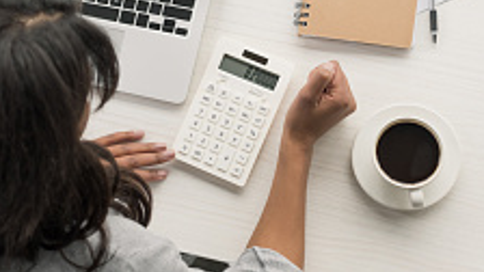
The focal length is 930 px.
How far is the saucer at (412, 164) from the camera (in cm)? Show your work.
Opposite edges: (350, 158), (460, 158)
Actual size ≈ 13.5 cm
Size in the image = 460 - 350 = 110 px
Distance = focal length * actual size / size in the image = 930 * 13.5 / 110 = 114.1 cm
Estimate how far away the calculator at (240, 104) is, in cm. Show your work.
Opposite edges: (260, 49), (206, 175)
Actual size ≈ 17.5 cm
Size in the image = sqrt((260 - 206)^2 + (175 - 49)^2) = 137 px
Distance = focal length * actual size / size in the image = 930 * 17.5 / 137 = 118.8 cm
